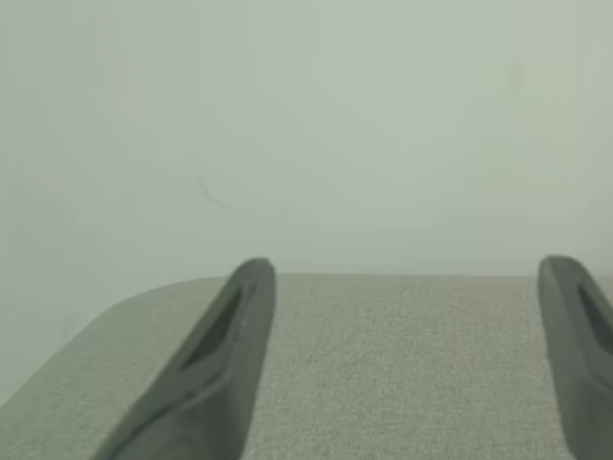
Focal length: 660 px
Input: depth of the surface at column 295, row 64
Output: Relative to the camera, the surface at column 295, row 64 sits at a depth of 26.0 in.
Input: depth of the surface at column 596, row 65
Output: Relative to the camera, the surface at column 596, row 65 sits at a depth of 23.2 in.
Input: depth of the surface at column 272, row 15
Output: Relative to the camera, the surface at column 272, row 15 sits at a depth of 25.6 in.
Input: depth of the surface at column 202, row 198
Output: Relative to the camera, the surface at column 202, row 198 sits at a depth of 28.9 in.
Input: depth of the surface at column 609, row 370
Output: Relative to the camera, the surface at column 609, row 370 sits at a depth of 3.2 in.
Input: depth of the surface at column 471, row 112
Output: Relative to the camera, the surface at column 471, row 112 sits at a depth of 24.9 in.
